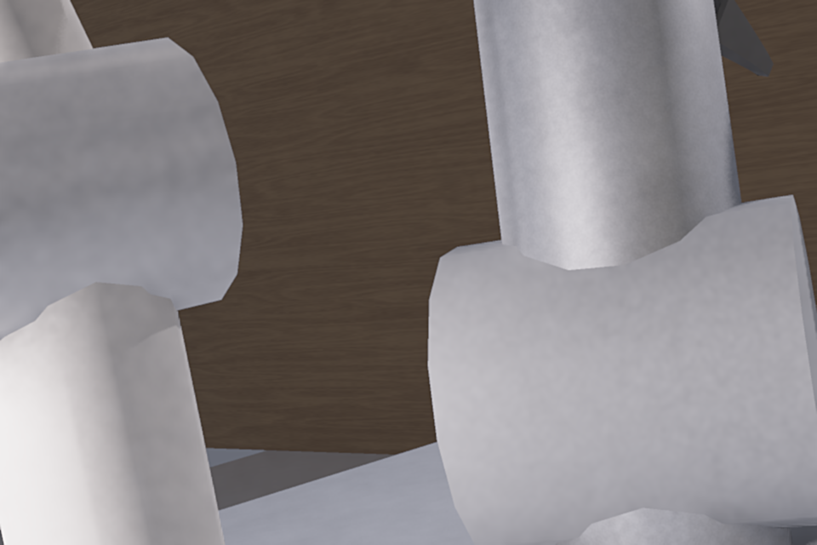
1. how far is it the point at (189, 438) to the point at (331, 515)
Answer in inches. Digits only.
19
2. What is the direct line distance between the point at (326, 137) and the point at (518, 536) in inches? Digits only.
172
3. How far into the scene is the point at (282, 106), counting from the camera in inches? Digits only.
192
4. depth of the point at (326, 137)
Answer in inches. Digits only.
188
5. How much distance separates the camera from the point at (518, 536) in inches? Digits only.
18
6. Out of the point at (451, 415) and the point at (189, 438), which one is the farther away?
point at (451, 415)
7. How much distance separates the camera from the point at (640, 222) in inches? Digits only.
18
